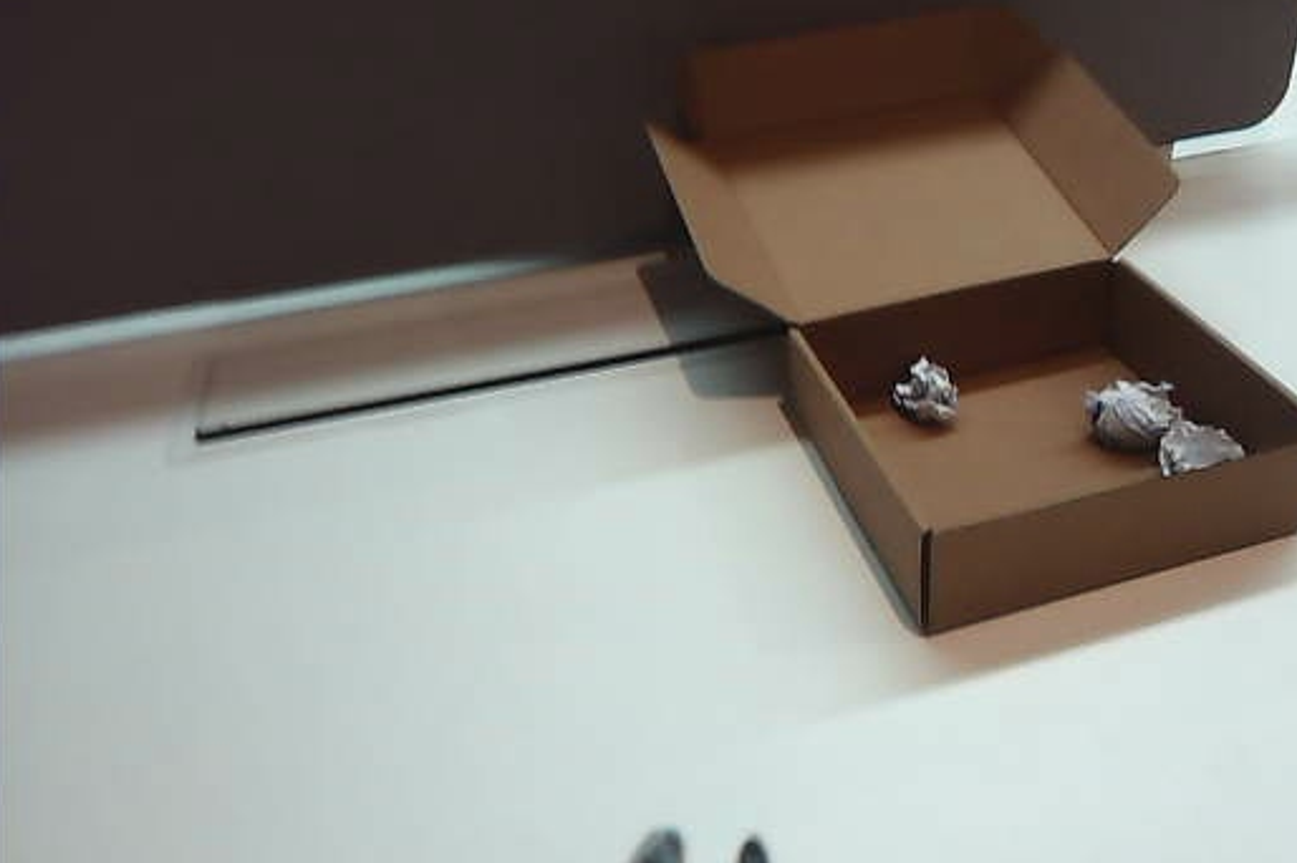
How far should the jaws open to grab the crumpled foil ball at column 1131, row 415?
4.7 centimeters

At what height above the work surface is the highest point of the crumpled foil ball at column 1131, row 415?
2.9 centimeters

